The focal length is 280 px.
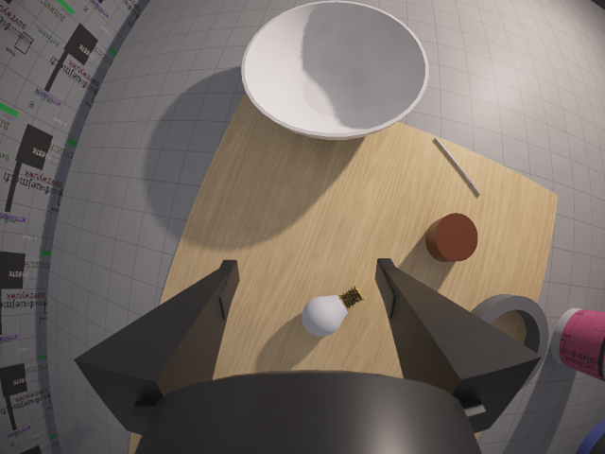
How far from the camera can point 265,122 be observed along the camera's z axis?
27.5cm

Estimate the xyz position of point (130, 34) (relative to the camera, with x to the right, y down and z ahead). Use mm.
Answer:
(-292, -328, 340)

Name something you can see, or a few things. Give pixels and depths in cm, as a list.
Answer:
- bowl [335, 70]: 27.0 cm
- bulb [329, 311]: 21.2 cm
- cylinder [452, 238]: 20.9 cm

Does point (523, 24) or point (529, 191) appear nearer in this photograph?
point (529, 191)

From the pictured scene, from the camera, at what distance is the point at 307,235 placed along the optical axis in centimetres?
25.4

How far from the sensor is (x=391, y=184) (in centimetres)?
25.0

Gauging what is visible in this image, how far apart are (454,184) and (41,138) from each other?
0.607 meters

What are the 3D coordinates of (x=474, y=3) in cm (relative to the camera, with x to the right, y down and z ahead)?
(25.5, -33.2, 27.1)

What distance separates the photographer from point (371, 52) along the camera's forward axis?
254 millimetres

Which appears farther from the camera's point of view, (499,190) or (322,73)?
(322,73)

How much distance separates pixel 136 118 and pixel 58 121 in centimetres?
23.0

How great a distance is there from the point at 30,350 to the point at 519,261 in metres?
0.761

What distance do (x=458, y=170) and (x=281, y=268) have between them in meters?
0.195

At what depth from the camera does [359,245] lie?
0.247m

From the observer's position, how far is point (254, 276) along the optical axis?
0.255 m

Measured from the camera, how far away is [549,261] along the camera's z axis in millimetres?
219

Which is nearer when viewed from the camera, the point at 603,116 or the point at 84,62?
the point at 603,116

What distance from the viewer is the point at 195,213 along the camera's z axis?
27.1 centimetres
